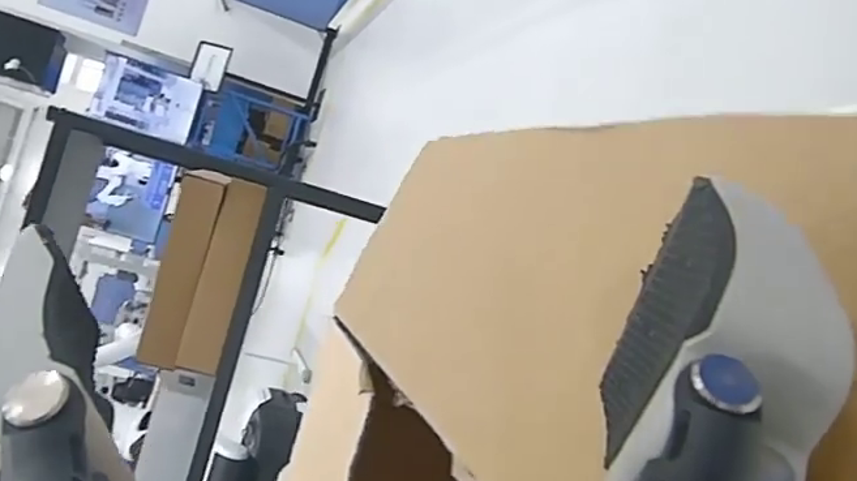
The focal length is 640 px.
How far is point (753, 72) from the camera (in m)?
1.13
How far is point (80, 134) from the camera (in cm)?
91.9
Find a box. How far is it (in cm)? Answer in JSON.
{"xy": [205, 260], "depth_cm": 93.0}
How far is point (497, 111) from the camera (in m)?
2.04
